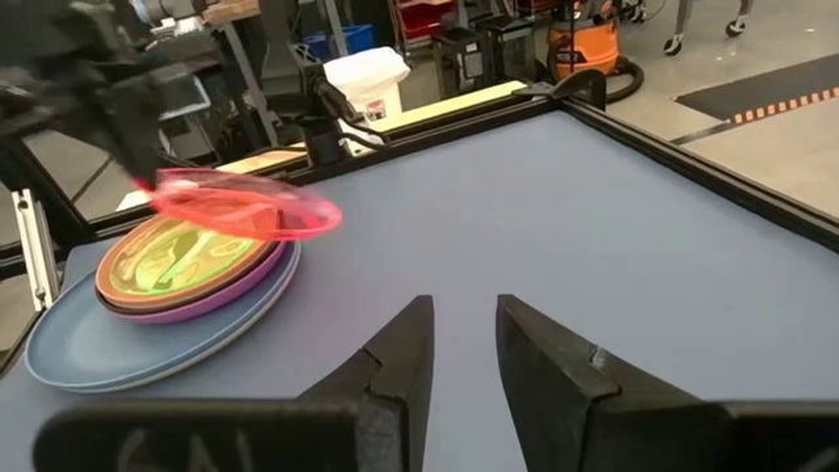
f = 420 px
<question>Along the gripper's pointing direction, would the purple plate at x=188, y=312 lie beyond a 4 in advance?</question>
<answer>Yep.</answer>
<question>Distance of the wide light-blue plate at x=97, y=353 from the gripper fingertips in inches?</question>
<answer>~16.4 in.</answer>
<question>Is the purple plate at x=188, y=312 higher or lower than the gripper's aim point in the wrist camera, and by what distance in inches?</question>
<answer>Down 5.5 in.</answer>
<question>The purple plate at x=188, y=312 sits on which side of the fingers, left or right?</question>
<answer>Left.</answer>
